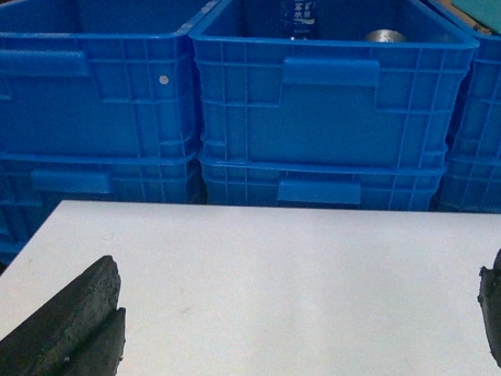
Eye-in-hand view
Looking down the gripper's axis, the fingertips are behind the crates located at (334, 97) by 405 mm.
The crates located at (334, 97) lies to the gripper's right.
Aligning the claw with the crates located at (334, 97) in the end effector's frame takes 69 mm to the right and 111 mm down.
